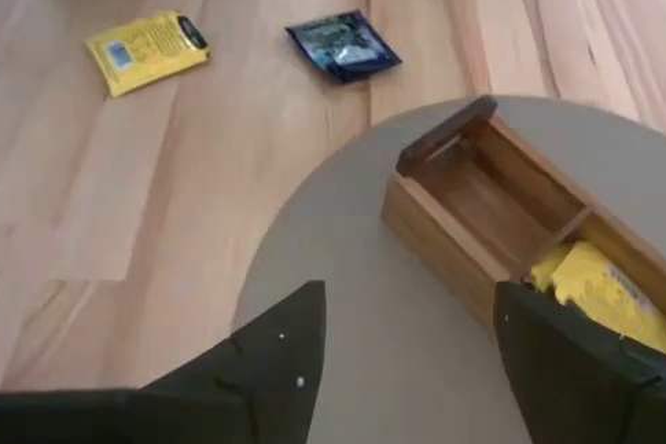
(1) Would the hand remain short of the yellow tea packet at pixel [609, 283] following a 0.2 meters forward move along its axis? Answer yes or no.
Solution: No
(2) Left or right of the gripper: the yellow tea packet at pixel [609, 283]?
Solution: right
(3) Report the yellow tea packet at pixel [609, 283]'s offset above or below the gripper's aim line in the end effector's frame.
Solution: 0.048 meters down
